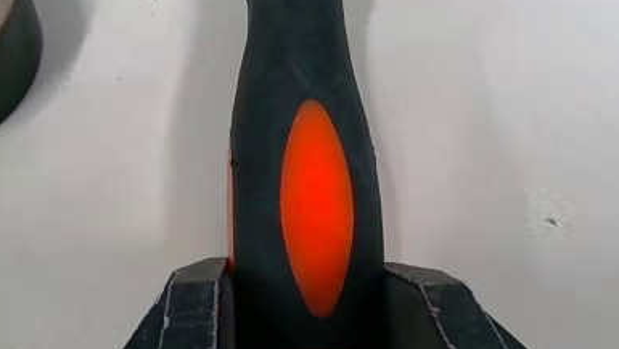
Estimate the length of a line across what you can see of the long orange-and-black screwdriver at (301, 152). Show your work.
Real span: about 2.3 cm
Endpoints: (232, 152), (373, 152)
Span in pixels = 373 - 232 = 141 px
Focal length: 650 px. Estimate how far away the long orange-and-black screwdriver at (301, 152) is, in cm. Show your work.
Depth = focal length * real span / span in pixels = 650 * 2.3 / 141 = 10.6 cm
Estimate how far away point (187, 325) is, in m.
0.080
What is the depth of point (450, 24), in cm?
14.1
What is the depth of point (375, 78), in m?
0.134
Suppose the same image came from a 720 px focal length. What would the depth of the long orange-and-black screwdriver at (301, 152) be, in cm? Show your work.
Depth = focal length * real span / span in pixels = 720 * 2.3 / 141 = 11.7 cm
